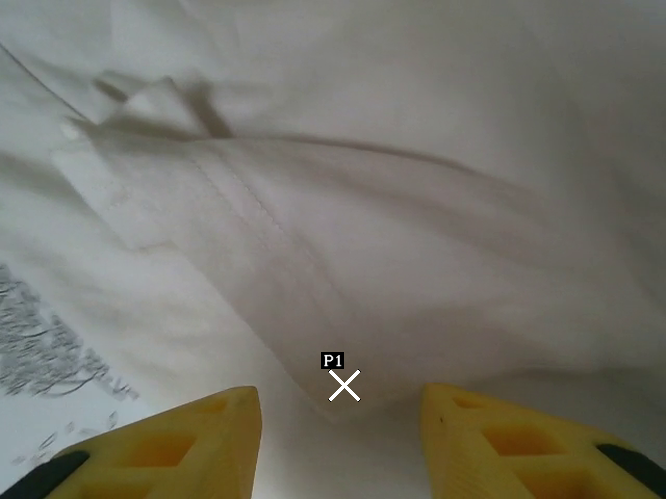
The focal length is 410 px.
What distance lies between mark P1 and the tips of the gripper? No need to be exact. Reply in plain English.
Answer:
Estimated at 3 cm.
